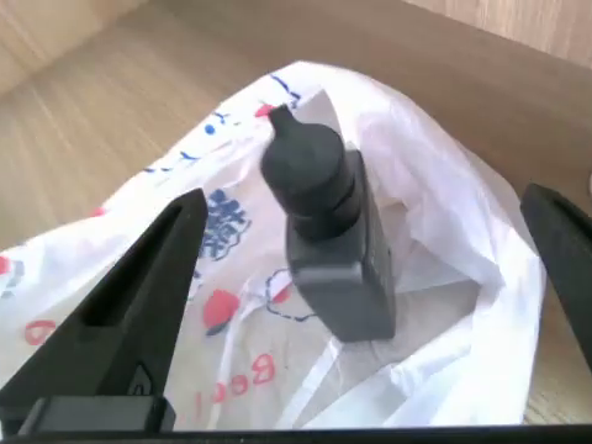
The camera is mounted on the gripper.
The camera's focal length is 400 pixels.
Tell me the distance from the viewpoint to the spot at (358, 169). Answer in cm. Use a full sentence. The spot at (358, 169) has a depth from the camera of 16 centimetres.
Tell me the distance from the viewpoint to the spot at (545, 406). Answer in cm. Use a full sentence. The spot at (545, 406) has a depth from the camera of 20 centimetres.
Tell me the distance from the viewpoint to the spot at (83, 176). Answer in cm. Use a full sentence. The spot at (83, 176) has a depth from the camera of 40 centimetres.
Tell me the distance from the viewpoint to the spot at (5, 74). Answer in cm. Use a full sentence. The spot at (5, 74) has a depth from the camera of 52 centimetres.
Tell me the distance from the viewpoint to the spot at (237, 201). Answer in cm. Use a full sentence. The spot at (237, 201) has a depth from the camera of 25 centimetres.
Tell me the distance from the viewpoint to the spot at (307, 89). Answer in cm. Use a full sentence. The spot at (307, 89) has a depth from the camera of 21 centimetres.
